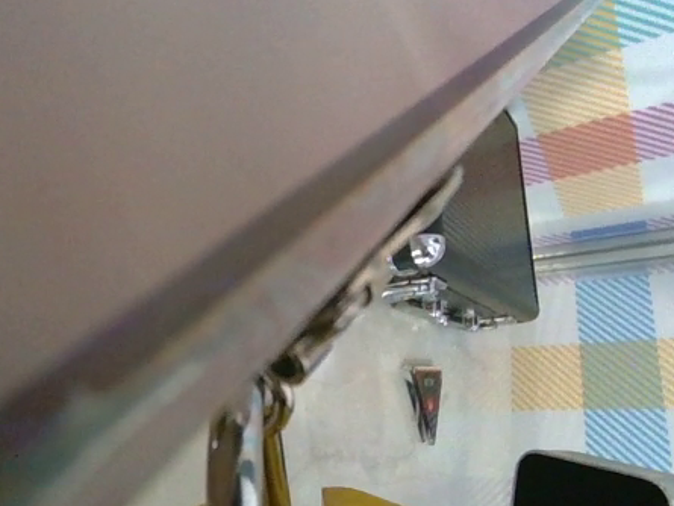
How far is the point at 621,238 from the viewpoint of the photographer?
805 mm

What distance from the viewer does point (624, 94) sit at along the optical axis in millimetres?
592

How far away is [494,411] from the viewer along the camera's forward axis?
2.187 feet

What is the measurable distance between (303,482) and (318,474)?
0.68 inches

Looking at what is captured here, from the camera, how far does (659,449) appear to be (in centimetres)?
70.3

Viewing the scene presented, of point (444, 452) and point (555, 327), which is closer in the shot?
point (444, 452)

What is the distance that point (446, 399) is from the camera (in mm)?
523

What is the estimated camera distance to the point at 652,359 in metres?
0.752

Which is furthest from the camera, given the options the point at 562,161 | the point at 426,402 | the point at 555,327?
the point at 555,327

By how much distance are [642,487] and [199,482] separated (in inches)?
6.32

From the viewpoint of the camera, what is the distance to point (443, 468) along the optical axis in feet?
1.621

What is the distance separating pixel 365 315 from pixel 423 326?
0.364 ft

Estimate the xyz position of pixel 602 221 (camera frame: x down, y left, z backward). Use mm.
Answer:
(-38, -336, -787)

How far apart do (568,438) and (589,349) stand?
0.394 ft

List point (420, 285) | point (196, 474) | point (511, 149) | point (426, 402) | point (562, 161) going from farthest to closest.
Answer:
1. point (562, 161)
2. point (511, 149)
3. point (426, 402)
4. point (420, 285)
5. point (196, 474)

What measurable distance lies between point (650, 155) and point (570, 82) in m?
0.154

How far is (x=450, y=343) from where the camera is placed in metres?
0.556

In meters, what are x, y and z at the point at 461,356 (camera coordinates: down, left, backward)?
(0.101, -0.119, -0.581)

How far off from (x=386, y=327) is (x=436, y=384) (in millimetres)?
83

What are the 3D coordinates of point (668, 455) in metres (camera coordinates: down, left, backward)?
(0.233, -0.380, -0.696)

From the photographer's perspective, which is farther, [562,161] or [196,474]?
[562,161]

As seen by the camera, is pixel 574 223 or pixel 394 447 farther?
pixel 574 223

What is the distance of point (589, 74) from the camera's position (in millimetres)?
573
